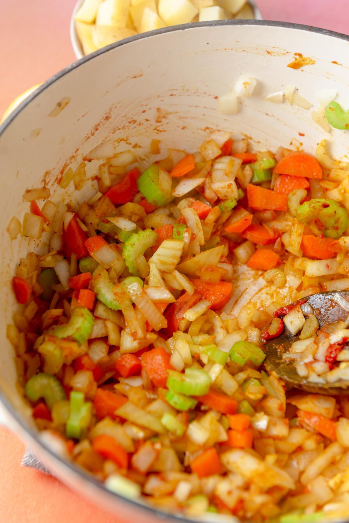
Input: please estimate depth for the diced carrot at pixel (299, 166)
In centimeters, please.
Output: 33.9 centimeters from the camera.
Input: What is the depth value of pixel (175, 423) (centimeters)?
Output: It's 27.2 centimeters away.
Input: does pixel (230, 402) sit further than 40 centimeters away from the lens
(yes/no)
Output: no
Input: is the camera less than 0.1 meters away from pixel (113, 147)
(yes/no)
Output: no
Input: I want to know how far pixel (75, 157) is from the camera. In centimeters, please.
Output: Looks like 31.7 centimeters.
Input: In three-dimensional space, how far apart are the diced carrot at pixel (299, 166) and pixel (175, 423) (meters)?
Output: I'd say 0.141 meters.
